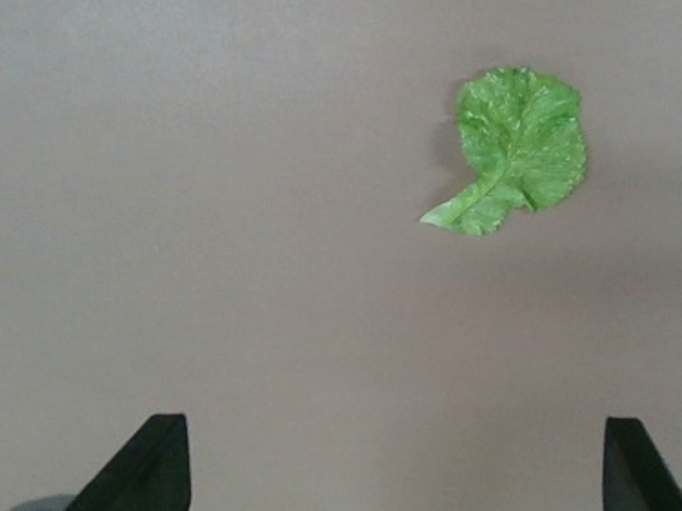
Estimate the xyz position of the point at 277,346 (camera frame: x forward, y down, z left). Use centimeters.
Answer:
(66.8, 8.2, 5.6)

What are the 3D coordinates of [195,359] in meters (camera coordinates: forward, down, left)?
(0.679, 0.093, 0.130)

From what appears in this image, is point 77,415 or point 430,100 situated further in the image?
point 77,415

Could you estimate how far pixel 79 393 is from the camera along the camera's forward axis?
69.9cm

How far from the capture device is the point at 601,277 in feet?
2.038

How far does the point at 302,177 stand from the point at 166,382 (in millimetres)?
231

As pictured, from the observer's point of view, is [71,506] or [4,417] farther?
[4,417]

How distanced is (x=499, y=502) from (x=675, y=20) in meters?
0.476

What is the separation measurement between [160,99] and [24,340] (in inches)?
10.10

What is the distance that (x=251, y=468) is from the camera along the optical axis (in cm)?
70.0

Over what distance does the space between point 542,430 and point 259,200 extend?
1.112 feet

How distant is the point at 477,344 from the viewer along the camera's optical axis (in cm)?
64.9

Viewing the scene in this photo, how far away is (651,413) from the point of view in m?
0.648

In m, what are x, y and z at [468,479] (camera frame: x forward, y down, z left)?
(0.682, 0.213, -0.123)

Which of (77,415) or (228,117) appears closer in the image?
(228,117)

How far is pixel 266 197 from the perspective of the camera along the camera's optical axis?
0.635 meters

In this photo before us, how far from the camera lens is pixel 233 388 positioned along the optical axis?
2.238 feet

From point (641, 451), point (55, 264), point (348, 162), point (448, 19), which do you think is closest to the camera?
point (641, 451)

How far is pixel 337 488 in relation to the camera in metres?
0.697

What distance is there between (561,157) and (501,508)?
1.129 feet

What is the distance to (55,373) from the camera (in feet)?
2.283

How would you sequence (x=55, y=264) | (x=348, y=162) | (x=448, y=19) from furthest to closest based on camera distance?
(x=55, y=264) → (x=348, y=162) → (x=448, y=19)

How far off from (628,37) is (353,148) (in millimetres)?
257
